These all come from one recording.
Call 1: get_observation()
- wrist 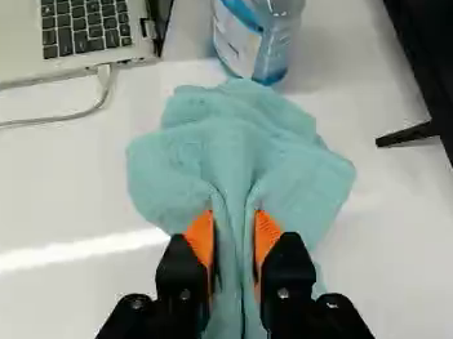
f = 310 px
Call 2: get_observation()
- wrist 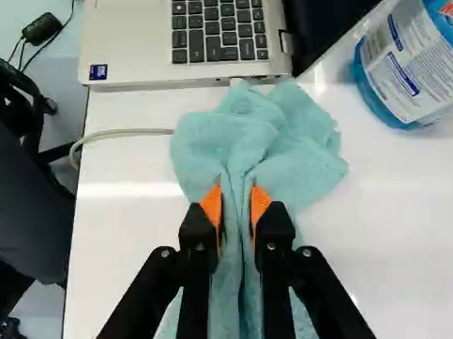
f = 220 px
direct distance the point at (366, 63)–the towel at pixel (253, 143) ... 14.4 cm.
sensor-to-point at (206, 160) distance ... 19.3 cm.
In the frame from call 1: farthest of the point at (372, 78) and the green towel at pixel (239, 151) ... The point at (372, 78).
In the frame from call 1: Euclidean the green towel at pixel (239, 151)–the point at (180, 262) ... 7.6 cm.
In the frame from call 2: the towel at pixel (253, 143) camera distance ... 19.1 cm.
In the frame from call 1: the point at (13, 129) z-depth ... 34.3 cm.
